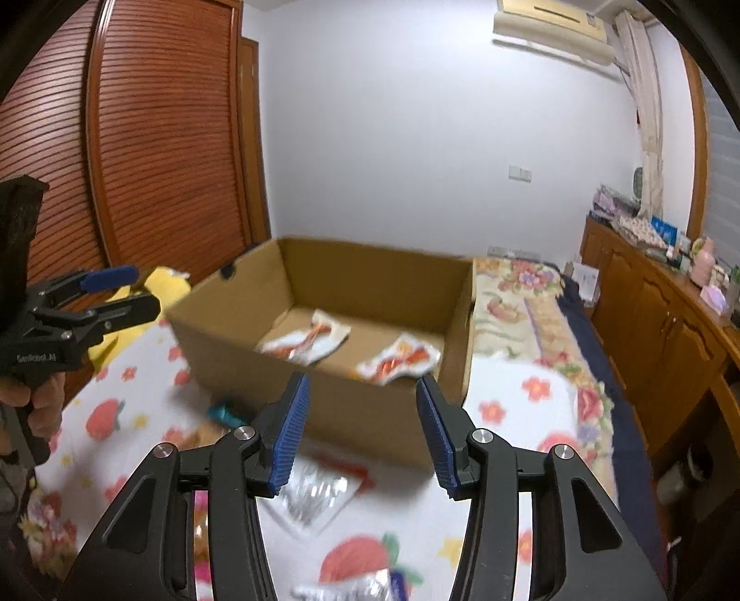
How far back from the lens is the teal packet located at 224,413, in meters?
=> 0.266 m
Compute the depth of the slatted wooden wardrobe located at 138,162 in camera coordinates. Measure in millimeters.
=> 602 mm
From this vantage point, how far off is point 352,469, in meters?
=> 0.240 m
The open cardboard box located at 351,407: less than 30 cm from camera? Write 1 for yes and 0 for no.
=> 1
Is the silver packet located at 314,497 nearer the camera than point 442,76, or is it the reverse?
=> The silver packet located at 314,497
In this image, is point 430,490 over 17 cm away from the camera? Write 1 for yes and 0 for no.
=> 1
